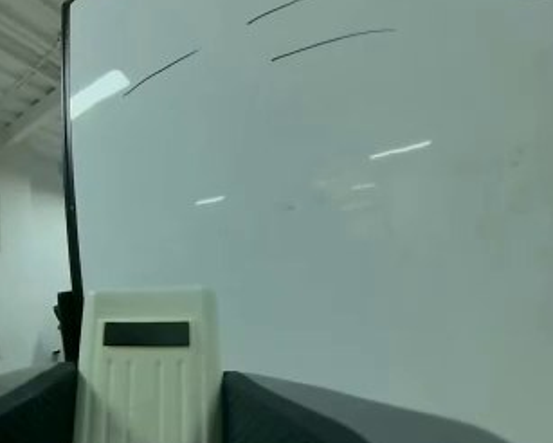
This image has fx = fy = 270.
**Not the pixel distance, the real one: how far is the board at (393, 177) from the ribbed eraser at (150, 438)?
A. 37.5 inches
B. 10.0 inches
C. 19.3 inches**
B

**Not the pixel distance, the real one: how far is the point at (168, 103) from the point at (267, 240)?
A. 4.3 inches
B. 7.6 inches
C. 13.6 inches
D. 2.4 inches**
B

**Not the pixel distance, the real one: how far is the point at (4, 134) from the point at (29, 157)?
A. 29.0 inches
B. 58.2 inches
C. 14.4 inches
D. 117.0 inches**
C

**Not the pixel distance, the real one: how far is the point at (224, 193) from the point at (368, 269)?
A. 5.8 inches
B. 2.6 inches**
A

